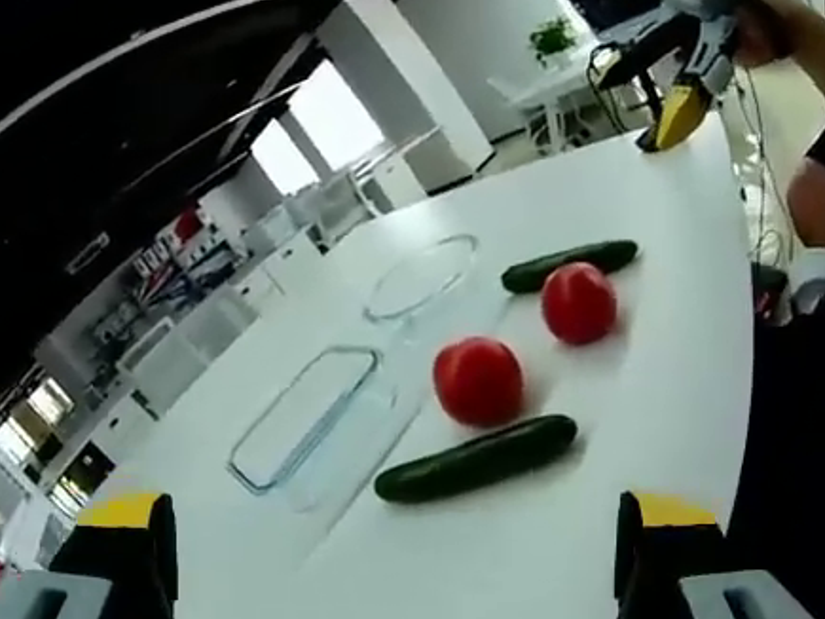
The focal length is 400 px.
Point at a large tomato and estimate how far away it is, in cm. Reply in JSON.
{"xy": [476, 373], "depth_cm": 29.2}
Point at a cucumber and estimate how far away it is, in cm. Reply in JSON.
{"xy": [488, 458], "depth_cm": 25.5}
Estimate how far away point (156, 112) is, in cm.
336.7
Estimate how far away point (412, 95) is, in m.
3.796
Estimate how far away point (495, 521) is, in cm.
23.4
